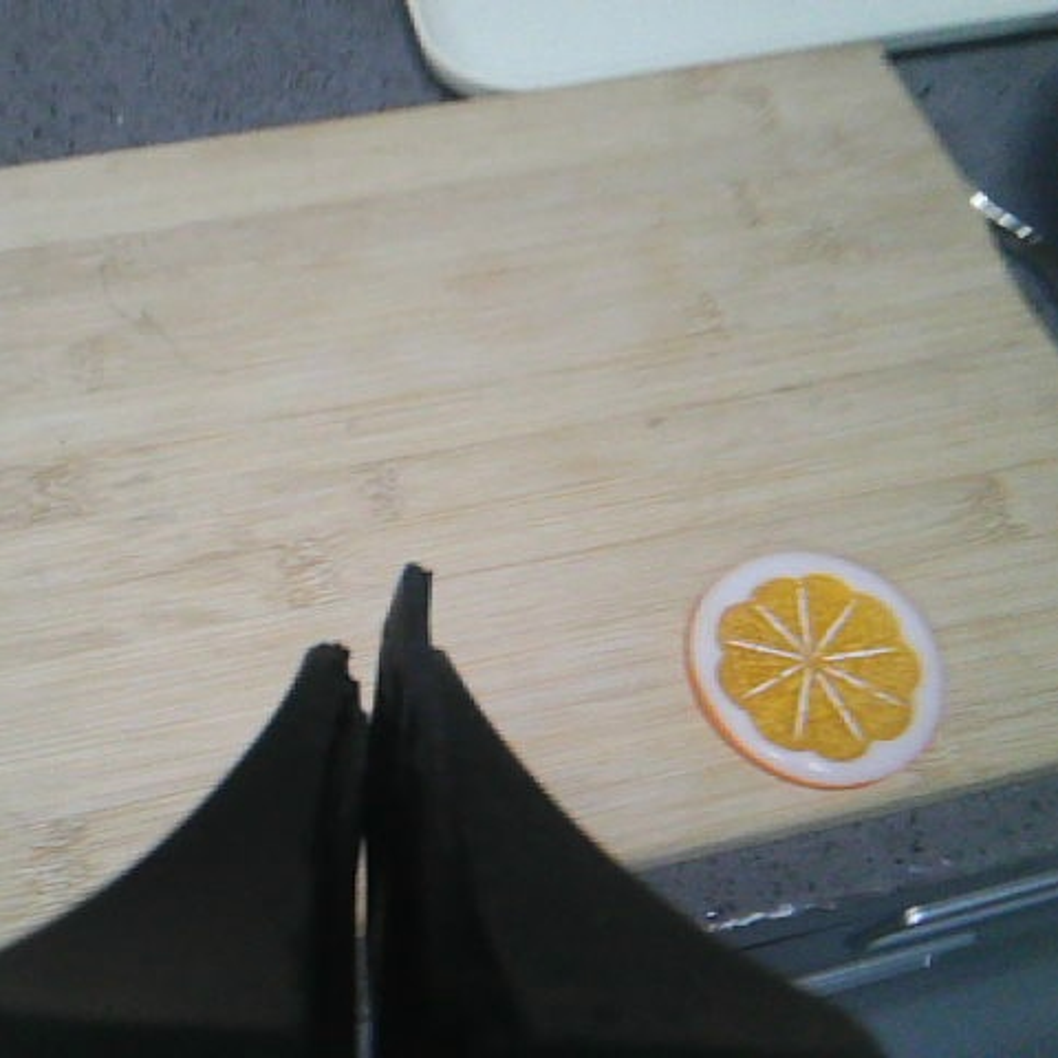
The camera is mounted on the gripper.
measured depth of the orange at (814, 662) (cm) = 25
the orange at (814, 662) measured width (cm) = 6
